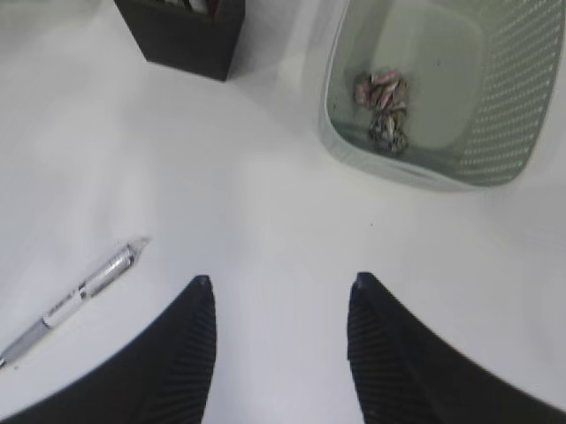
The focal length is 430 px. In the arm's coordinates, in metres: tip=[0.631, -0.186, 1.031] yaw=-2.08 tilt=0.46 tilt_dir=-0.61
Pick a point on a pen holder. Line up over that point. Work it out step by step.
Pen holder: pixel (181, 32)
Going straight down, the gripper lands at: (259, 233)
Offset right in the image ≈ -0.057 m
Offset up in the image ≈ 0.149 m
Image right, in the arm's axes = (cos(yaw), sin(yaw)) = (cos(-2.08), sin(-2.08)) = (-0.487, -0.873)
Image up, in the arm's axes = (-sin(yaw), cos(yaw)) = (0.873, -0.487)
Move = offset right * image right + offset up * image up = -0.057 * (-0.487, -0.873) + 0.149 * (0.873, -0.487) = (0.158, -0.023) m
Target = tip + move = (0.631, -0.186) + (0.158, -0.023) = (0.789, -0.209) m
Length of the move = sqrt(0.158^2 + (-0.023)^2) = 0.160 m
Lined up to begin with (within 0.02 m)? 0.160 >= 0.02, so no
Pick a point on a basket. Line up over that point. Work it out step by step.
Basket: pixel (496, 107)
Going straight down, the gripper lands at: (259, 233)
Offset right in the image ≈ 0.195 m
Offset up in the image ≈ 0.104 m
Image right, in the arm's axes = (cos(yaw), sin(yaw)) = (cos(-2.08), sin(-2.08)) = (-0.487, -0.873)
Image up, in the arm's axes = (-sin(yaw), cos(yaw)) = (0.873, -0.487)
Move = offset right * image right + offset up * image up = 0.195 * (-0.487, -0.873) + 0.104 * (0.873, -0.487) = (-0.004, -0.221) m
Target = tip + move = (0.631, -0.186) + (-0.004, -0.221) = (0.627, -0.407) m
Length of the move = sqrt((-0.004)^2 + (-0.221)^2) = 0.221 m
Lined up to begin with (within 0.02 m)? 0.221 >= 0.02, so no
